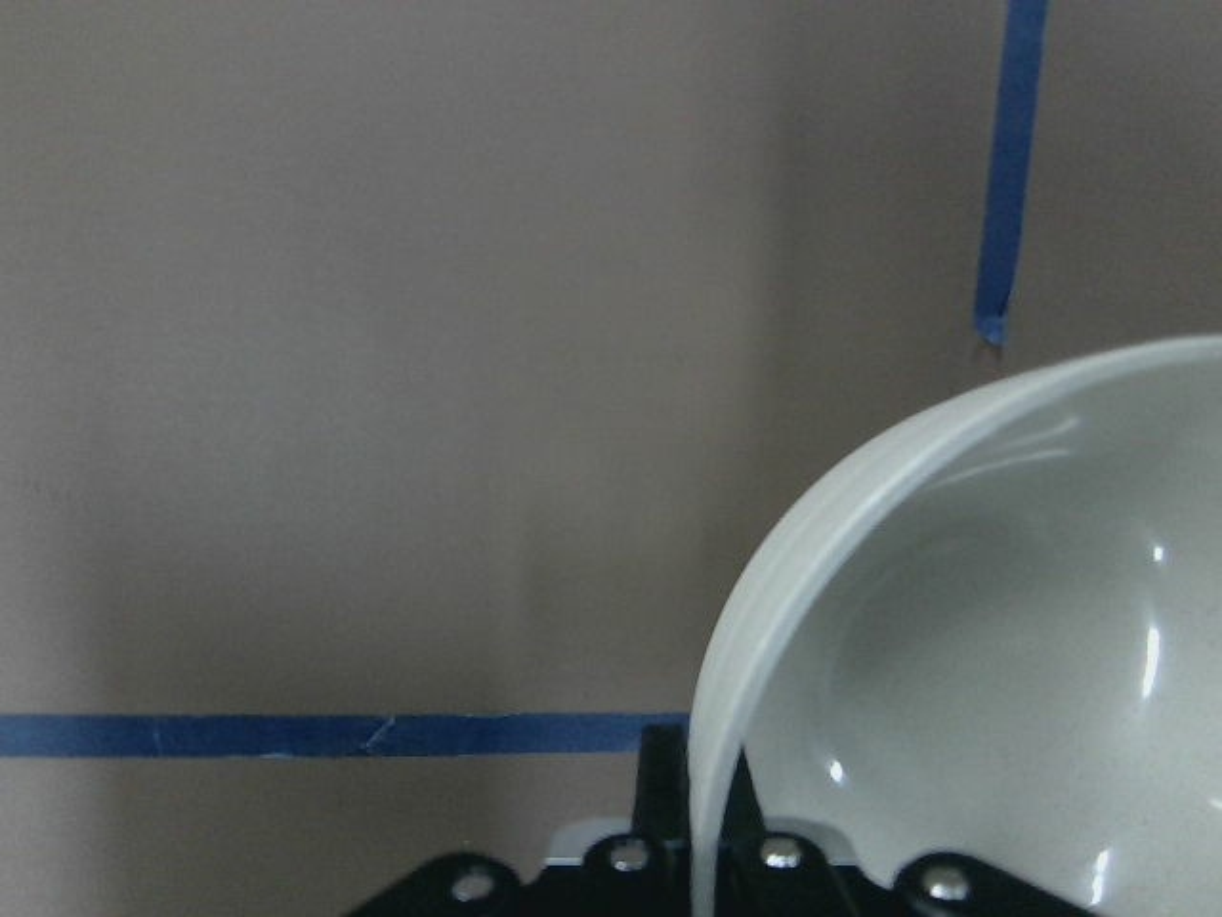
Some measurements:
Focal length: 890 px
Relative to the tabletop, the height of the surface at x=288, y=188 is 0.0 centimetres.
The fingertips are 4.9 centimetres off the tabletop.
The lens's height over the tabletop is 19.8 centimetres.
